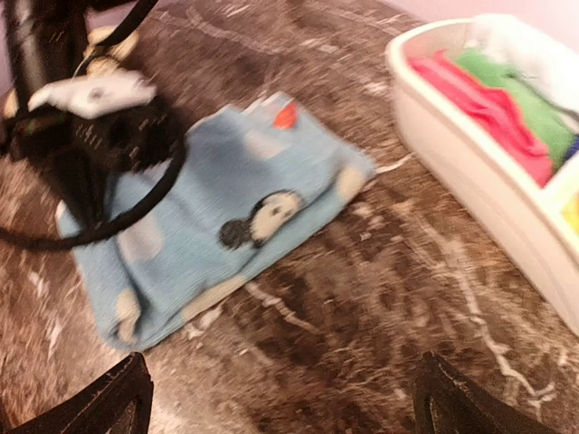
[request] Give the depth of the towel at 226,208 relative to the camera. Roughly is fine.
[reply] 199 millimetres
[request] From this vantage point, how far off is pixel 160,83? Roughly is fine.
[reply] 306 millimetres
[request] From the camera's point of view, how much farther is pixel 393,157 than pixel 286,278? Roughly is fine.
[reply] 54 millimetres
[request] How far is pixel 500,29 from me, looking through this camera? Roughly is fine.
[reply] 233 millimetres
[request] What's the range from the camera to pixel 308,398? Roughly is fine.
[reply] 167 millimetres
